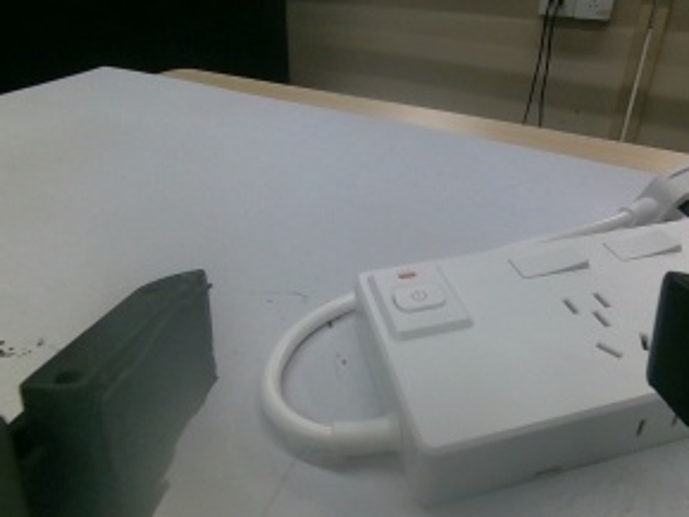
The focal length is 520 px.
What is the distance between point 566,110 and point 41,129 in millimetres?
1274

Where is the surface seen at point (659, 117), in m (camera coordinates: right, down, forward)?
(0.790, -0.353, 1.240)

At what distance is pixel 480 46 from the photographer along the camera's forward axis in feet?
4.527

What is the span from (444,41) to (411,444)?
4.796 ft

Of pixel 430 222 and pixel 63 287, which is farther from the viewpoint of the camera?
pixel 430 222

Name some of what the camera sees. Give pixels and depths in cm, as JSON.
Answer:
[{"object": "power strip", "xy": [594, 344], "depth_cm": 16.2}]

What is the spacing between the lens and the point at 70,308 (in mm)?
235

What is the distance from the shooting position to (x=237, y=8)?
115.7 centimetres

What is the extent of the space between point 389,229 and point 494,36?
127.0 centimetres

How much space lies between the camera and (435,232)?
27.3cm

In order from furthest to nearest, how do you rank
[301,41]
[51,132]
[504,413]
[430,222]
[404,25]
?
[301,41], [404,25], [51,132], [430,222], [504,413]

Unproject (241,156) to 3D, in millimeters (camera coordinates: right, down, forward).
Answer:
(-71, -72, 370)

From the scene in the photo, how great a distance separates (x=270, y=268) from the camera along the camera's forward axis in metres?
0.253

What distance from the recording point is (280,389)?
18.0 centimetres

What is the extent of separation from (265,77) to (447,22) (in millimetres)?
518

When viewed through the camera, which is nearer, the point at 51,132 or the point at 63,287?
the point at 63,287

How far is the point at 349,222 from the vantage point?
28.5 centimetres

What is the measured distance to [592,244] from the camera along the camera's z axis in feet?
0.690
